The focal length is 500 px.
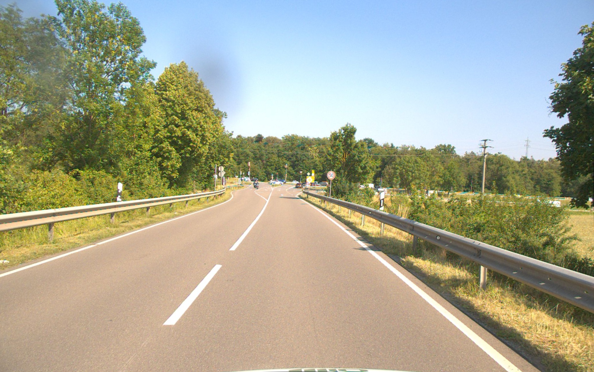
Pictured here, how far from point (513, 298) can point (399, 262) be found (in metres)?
2.89

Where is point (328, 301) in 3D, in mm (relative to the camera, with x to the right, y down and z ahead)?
(350, 1473, 6548)

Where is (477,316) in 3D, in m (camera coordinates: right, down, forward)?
(2.09, 1.51, 5.95)

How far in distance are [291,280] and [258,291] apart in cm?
91

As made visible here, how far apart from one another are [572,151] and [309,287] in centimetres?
683

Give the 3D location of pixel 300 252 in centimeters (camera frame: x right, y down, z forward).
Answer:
(-3, 148, 1116)

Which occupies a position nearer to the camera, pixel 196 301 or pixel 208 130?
pixel 196 301

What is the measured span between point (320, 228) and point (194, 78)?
24.5 m

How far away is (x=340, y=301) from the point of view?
6550mm

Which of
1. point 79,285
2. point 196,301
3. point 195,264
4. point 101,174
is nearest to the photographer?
point 196,301

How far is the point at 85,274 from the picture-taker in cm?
825

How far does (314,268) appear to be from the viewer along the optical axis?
913 centimetres

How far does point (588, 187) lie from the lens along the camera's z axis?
397 inches

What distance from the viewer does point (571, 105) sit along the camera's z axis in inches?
356

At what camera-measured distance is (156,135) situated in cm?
3429

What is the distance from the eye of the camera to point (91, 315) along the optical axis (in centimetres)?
573

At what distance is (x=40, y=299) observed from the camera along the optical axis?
6485 millimetres

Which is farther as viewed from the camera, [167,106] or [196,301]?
[167,106]

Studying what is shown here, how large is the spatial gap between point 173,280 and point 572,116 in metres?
8.71

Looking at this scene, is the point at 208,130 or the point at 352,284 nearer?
the point at 352,284

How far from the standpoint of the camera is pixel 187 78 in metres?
38.0

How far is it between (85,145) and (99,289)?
17.1m

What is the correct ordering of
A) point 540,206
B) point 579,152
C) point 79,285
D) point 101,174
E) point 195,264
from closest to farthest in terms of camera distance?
point 79,285, point 195,264, point 579,152, point 540,206, point 101,174
